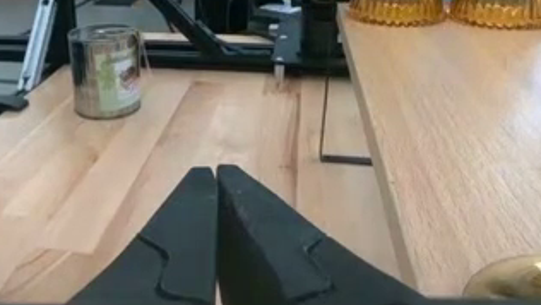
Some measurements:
[INFO] lens-to-spot at pixel x=237, y=225 distance (mm): 84
[INFO] lens-to-spot at pixel x=0, y=132 distance (mm): 557
[INFO] lens-to-spot at pixel x=76, y=45 distance (mm): 571
[INFO] lens-to-spot at pixel x=11, y=132 distance (mm): 558
[INFO] lens-to-spot at pixel x=216, y=100 distance (mm): 660
[INFO] lens-to-spot at pixel x=120, y=137 distance (mm): 558
[INFO] distance camera to the spot at pixel x=197, y=4 (mm): 1214
